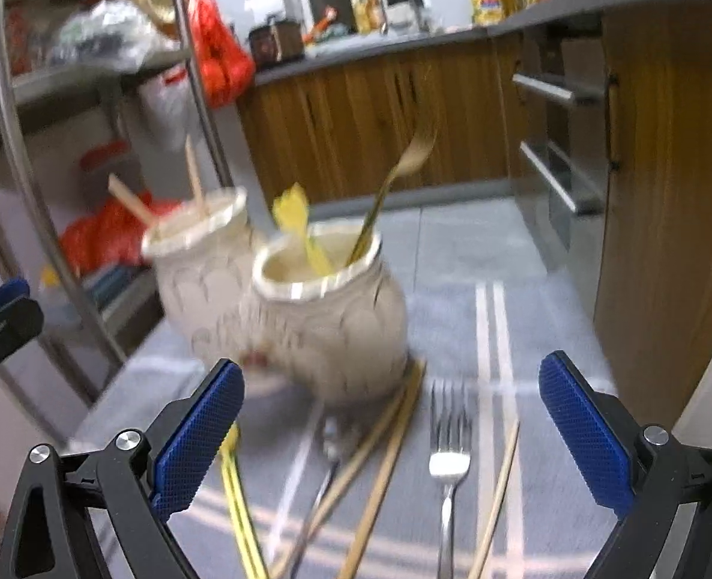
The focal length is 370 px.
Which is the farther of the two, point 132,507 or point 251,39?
point 251,39

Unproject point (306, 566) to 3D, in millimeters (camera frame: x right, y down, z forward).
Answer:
(-30, 146, 154)

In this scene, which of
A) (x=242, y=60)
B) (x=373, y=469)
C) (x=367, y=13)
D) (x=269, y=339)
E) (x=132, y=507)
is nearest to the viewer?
(x=132, y=507)

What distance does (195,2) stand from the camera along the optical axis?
1.050 metres

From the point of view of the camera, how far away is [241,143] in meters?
1.615

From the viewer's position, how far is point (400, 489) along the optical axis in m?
0.183

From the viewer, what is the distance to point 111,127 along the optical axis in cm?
86.6

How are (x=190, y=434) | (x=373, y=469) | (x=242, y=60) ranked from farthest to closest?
1. (x=242, y=60)
2. (x=373, y=469)
3. (x=190, y=434)

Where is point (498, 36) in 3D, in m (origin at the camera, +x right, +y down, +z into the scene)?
(0.514, -0.938, 1.066)

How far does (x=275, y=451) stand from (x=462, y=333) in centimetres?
15.8

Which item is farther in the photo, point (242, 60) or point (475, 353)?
point (242, 60)

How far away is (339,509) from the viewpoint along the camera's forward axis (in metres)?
0.181

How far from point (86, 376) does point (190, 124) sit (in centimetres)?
83.1

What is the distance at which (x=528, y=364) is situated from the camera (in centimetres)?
22.6

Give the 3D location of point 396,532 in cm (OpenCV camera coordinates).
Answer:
(1.7, 12.7, 16.2)

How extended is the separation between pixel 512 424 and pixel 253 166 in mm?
1774

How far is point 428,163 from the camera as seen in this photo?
5.071 ft

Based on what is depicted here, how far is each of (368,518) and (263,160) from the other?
69.01 inches

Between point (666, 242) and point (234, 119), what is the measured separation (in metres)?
1.727

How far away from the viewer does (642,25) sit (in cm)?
24.1

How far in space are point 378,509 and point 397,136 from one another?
1.547 m

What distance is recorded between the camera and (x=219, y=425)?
9.6 cm
